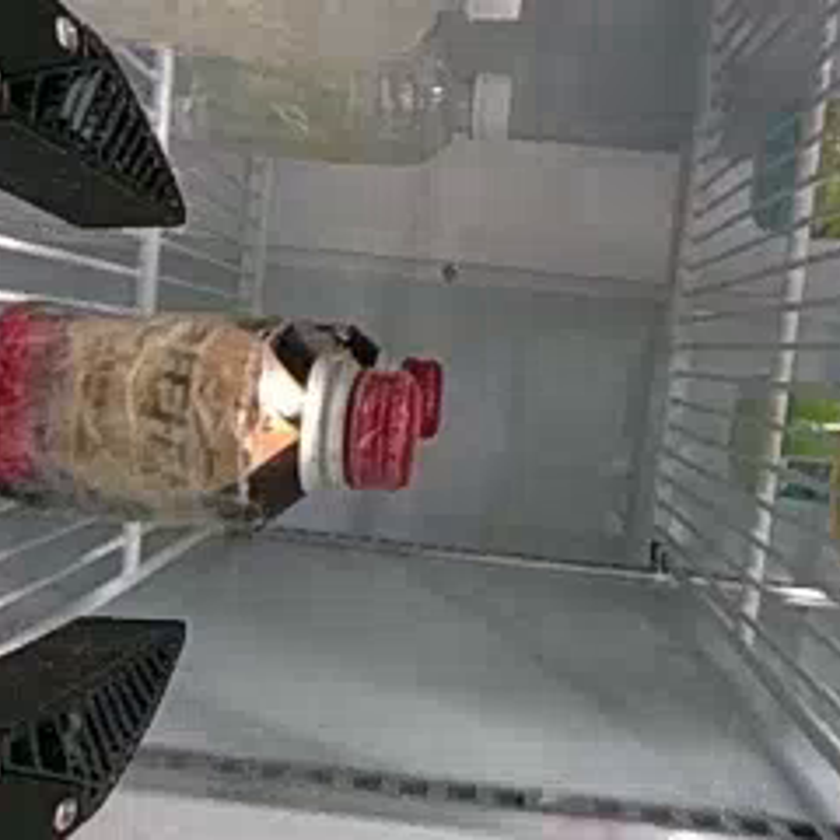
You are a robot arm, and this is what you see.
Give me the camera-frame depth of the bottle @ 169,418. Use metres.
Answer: It's roughly 0.217 metres from the lens.
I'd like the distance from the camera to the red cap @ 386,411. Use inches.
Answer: Its depth is about 9.2 inches.
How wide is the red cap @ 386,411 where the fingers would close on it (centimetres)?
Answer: 2.2 centimetres or so.
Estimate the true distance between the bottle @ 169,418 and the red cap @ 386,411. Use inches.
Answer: 2.5 inches or so.
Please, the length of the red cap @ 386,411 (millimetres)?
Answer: 35 millimetres.
